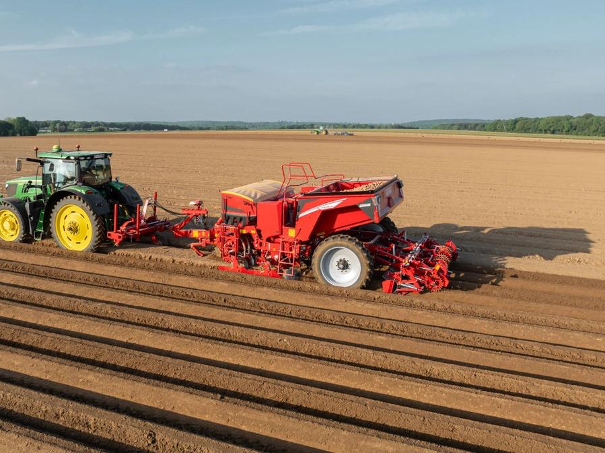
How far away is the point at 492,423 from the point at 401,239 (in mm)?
4206

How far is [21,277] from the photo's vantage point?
7.59 metres

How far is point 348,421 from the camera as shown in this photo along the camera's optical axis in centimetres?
442

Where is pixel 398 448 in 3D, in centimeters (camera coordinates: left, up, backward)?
(-77, -179, -405)

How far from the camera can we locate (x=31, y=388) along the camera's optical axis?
15.3 feet

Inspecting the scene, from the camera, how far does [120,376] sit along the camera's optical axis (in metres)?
4.89

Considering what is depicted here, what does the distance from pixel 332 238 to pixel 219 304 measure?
6.50 feet

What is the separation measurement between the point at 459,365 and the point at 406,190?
13064 millimetres

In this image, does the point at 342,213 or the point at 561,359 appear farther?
the point at 342,213

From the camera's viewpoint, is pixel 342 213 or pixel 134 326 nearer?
pixel 134 326

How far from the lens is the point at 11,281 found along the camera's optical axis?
744cm

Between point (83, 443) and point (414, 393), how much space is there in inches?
119

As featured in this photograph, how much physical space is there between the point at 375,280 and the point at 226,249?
2.57 meters

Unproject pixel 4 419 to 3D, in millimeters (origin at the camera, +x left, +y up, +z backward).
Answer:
(2632, -1711, -4163)

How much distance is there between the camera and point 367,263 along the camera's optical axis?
7.38 meters

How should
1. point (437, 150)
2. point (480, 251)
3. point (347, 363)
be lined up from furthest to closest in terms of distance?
point (437, 150) → point (480, 251) → point (347, 363)

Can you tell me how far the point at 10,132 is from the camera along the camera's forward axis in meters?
68.8

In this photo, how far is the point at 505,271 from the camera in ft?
29.3

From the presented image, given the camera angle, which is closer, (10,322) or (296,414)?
(296,414)

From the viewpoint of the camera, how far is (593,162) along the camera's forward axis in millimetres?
29997

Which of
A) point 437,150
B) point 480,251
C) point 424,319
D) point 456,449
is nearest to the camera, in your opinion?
point 456,449

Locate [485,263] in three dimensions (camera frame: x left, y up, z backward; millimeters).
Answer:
(-3328, -683, -9296)

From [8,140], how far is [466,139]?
5214 centimetres
